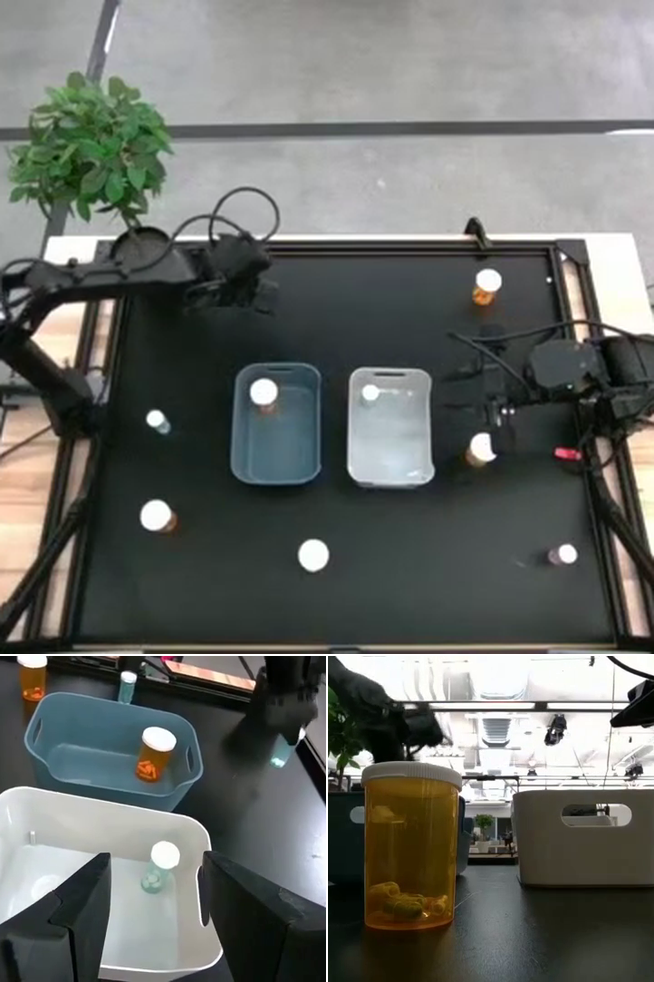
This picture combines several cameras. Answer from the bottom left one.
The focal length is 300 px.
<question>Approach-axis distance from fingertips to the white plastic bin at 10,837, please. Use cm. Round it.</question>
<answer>16</answer>
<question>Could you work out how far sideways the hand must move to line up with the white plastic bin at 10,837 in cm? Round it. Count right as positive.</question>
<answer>-13</answer>
